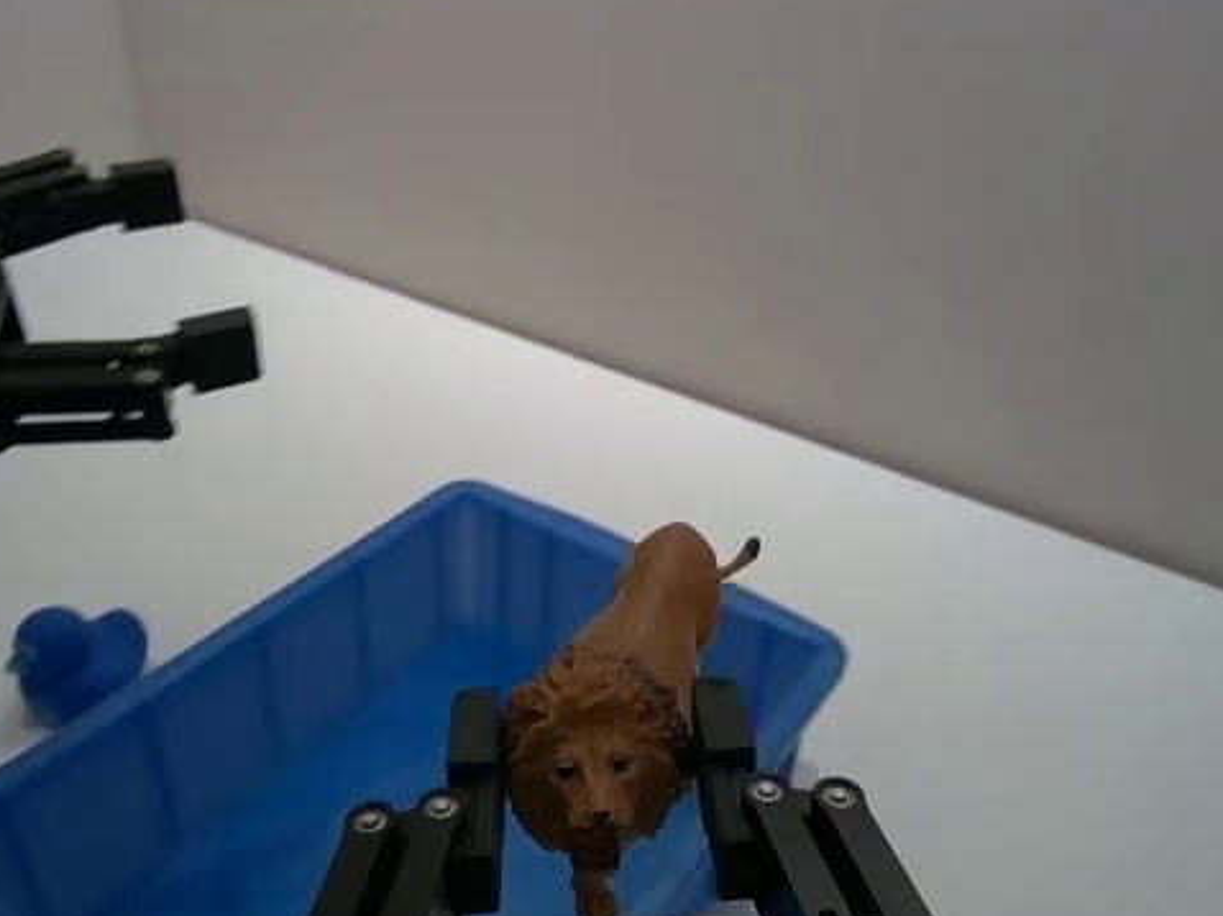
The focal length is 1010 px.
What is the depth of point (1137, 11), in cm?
42.4
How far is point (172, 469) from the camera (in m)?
0.554
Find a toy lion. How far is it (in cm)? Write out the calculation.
Pixel: (625, 707)
Edges: (543, 670), (684, 748)
Size in pixels = sqrt((684 - 543)^2 + (748 - 670)^2) = 161 px
True size: about 2.6 cm
Distance from the camera = focal length * true size / size in pixels = 1010 * 2.6 / 161 = 16.3 cm
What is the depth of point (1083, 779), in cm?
39.2
